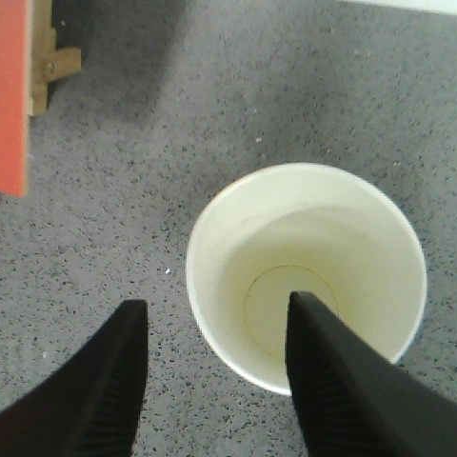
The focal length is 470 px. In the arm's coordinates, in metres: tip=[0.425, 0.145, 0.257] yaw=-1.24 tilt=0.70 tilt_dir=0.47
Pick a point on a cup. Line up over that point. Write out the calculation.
Cup: at (308, 228)
Spot straight below the gripper: (232, 337)
Gap right in the picture ≈ 0.035 m
Gap up in the picture ≈ 0.053 m
Picture right, in the arm's axes = (cos(yaw), sin(yaw)) = (cos(-1.24), sin(-1.24)) = (0.325, -0.946)
Picture up, in the arm's axes = (-sin(yaw), cos(yaw)) = (0.946, 0.325)
Move = gap right × picture right + gap up × picture up = 0.035 × (0.325, -0.946) + 0.053 × (0.946, 0.325) = (0.062, -0.016) m
Goal = tip + move = (0.425, 0.145) + (0.062, -0.016) = (0.487, 0.129) m
Distance to move = √(0.062² + (-0.016)²) = 0.064 m
Lined up already (within 0.02 m)? 0.064 ≥ 0.02, so no
